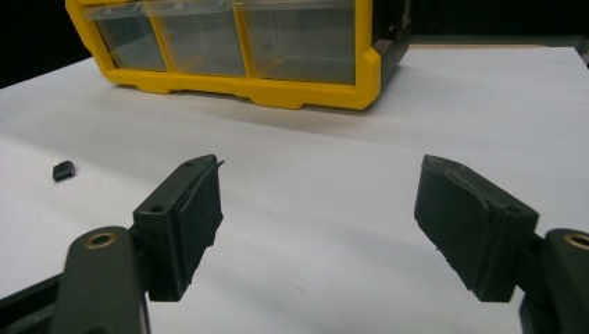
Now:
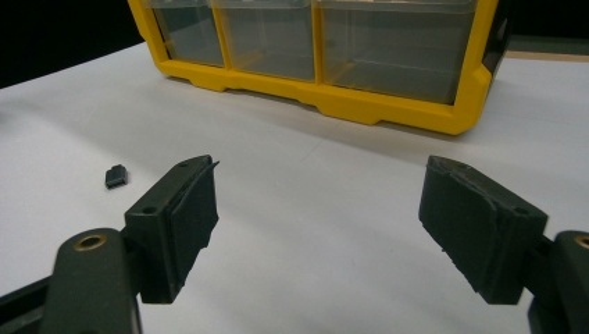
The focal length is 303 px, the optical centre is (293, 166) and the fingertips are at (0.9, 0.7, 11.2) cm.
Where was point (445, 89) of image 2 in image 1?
[350, 73]
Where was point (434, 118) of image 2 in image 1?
[343, 97]
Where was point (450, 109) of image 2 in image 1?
[354, 87]
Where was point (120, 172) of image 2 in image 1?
[67, 166]
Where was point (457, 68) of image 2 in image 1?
[354, 53]
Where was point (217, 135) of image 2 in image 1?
[161, 130]
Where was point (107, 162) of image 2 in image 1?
[55, 160]
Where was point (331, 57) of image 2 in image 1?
[262, 56]
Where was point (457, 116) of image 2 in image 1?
[359, 92]
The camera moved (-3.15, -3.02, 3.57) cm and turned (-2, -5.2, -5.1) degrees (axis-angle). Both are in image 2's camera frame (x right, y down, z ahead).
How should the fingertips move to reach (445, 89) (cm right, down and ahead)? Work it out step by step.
In image 1: (350, 73)
Lens distortion: small
Without the rotation = (350, 73) rotated by (2, 5.2, 5.1) degrees = (389, 66)
Parallax in x = 389 − 445 = -56 px
Pixels from centre = 389 − 293 = 96 px
Depth = (focal length × move right − pixels from centre × move ahead) ÷ parallax = (303 × (-3.15) − 96 × 3.57) ÷ (-56) = (-954.45 − 342.72) ÷ (-56) = -1297.17 ÷ (-56) = 23.2 cm
Right of the camera = (x − centre x) × depth ÷ focal length = (445 − 293) × 23.2 ÷ 303 = 11.6 cm
Down from the camera = (y − centre y) × depth ÷ focal length = (89 − 166) × 23.2 ÷ 303 = -5.9 cm
Offset = (right, down, depth) − fingertips = (11.6, -5.9, 23.2) − (0.9, 0.7, 11.2) = (10.7, -6.6, 12.0) cm
Would the fingertips close on that exact spot? no
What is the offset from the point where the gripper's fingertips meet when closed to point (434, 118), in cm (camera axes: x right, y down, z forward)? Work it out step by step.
In image 1: (343, 97)
Lens distortion: small
Without the rotation = (343, 97) rotated by (2, 5.2, 5.1) degrees = (379, 90)
Parallax in x = 379 − 434 = -55 px
Pixels from centre = 379 − 293 = 86 px
Depth = (focal length × move right − pixels from centre × move ahead) ÷ parallax = (303 × (-3.15) − 86 × 3.57) ÷ (-55) = (-954.45 − 307.02) ÷ (-55) = -1261.47 ÷ (-55) = 22.9 cm
Right of the camera = (x − centre x) × depth ÷ focal length = (434 − 293) × 22.9 ÷ 303 = 10.7 cm
Down from the camera = (y − centre y) × depth ÷ focal length = (118 − 166) × 22.9 ÷ 303 = -3.6 cm
Offset = (right, down, depth) − fingertips = (10.7, -3.6, 22.9) − (0.9, 0.7, 11.2) = (9.8, -4.3, 11.7) cm
Would the fingertips close on that exact spot? no
